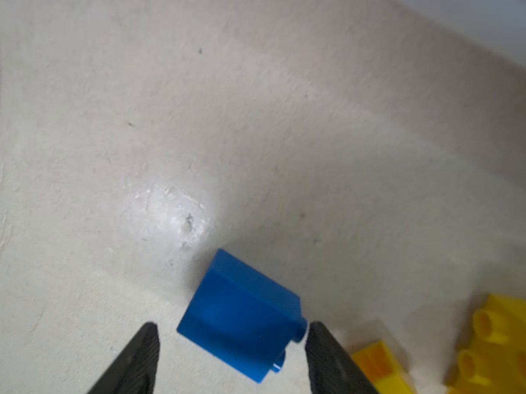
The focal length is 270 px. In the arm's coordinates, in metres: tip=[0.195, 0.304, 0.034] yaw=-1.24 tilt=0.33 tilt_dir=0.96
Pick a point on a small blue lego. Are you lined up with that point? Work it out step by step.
Small blue lego: pixel (243, 320)
Going straight down, the gripper lands at: (234, 327)
Error right in the picture ≈ 0.004 m
Error up in the picture ≈ 0.003 m
Picture right, in the arm's axes = (cos(yaw), sin(yaw)) = (cos(-1.24), sin(-1.24)) = (0.325, -0.946)
Picture up, in the arm's axes = (-sin(yaw), cos(yaw)) = (0.946, 0.325)
Move = error right × picture right + error up × picture up = 0.004 × (0.325, -0.946) + 0.003 × (0.946, 0.325) = (0.004, -0.003) m
Goal = tip + move = (0.195, 0.304) + (0.004, -0.003) = (0.199, 0.301) m
Distance to move = √(0.004² + (-0.003)²) = 0.005 m
Lined up (within 0.02 m)? 0.005 < 0.02, so yes
